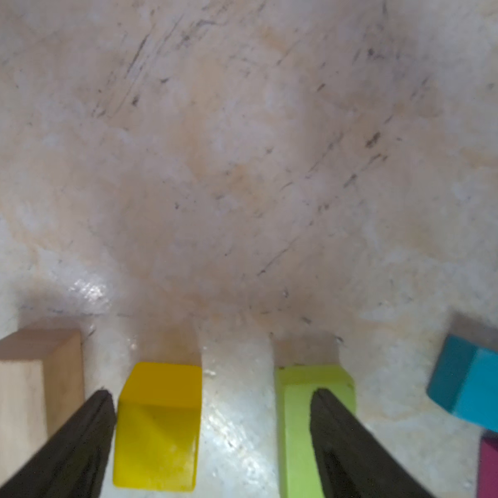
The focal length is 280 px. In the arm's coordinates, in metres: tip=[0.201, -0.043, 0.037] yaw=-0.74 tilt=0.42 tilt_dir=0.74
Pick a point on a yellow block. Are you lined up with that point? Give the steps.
Yellow block: at (157, 434)
Spot straight below the gripper: (207, 362)
Offset right in the image ≈ -0.018 m
Offset up in the image ≈ -0.010 m
Image right, in the arm's axes = (cos(yaw), sin(yaw)) = (cos(-0.74), sin(-0.74)) = (0.738, -0.674)
Image up, in the arm's axes = (-sin(yaw), cos(yaw)) = (0.674, 0.738)
Move = offset right × image right + offset up × image up = -0.018 × (0.738, -0.674) + (-0.010) × (0.674, 0.738) = (-0.020, 0.005) m
Goal = tip + move = (0.201, -0.043) + (-0.020, 0.005) = (0.181, -0.038) m
Length of the move = √((-0.020)² + 0.005²) = 0.021 m
Lined up (within 0.02 m)? 0.021 ≥ 0.02, so no
